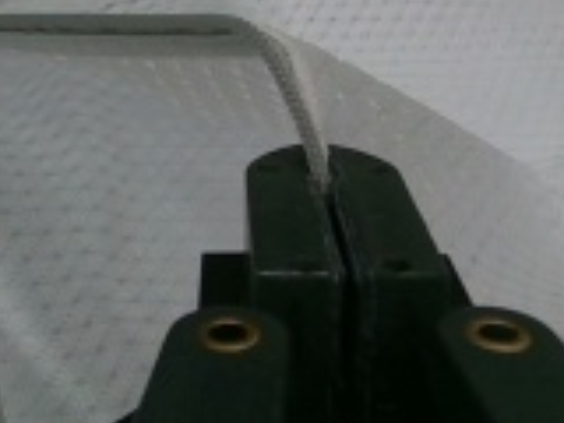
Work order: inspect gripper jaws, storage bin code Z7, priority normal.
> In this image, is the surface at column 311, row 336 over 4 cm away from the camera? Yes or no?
Yes.
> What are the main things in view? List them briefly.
Dark gripper jaws, a bent grey strip, pale textured sheeting
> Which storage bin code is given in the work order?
The storage bin code is Z7.
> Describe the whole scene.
A dark gripper reaches up from the bottom of the photo with its two jaws nearly closed on a thin grey strip. The strip bends and runs off to the left. Behind it is pale grey-white material with a dotted texture.
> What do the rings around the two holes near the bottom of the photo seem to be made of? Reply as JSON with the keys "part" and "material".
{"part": "rings around the holes", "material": "brass-coloured metal"}
